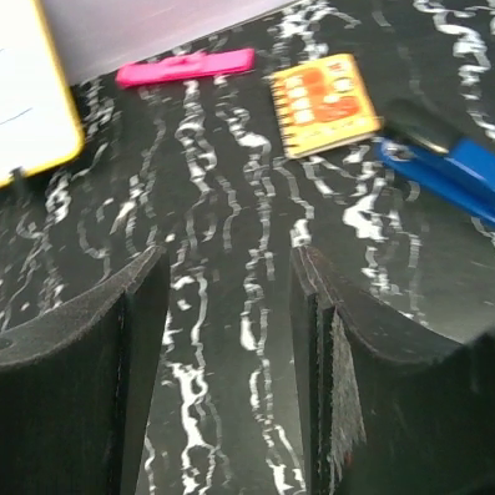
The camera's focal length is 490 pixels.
width of the small notebook at x=324, y=109?
A) 46 mm B) 84 mm
B
Measure the pink highlighter at x=195, y=65 to the small notebook at x=324, y=109, straight line.
A) 112 mm B) 170 mm C) 74 mm
B
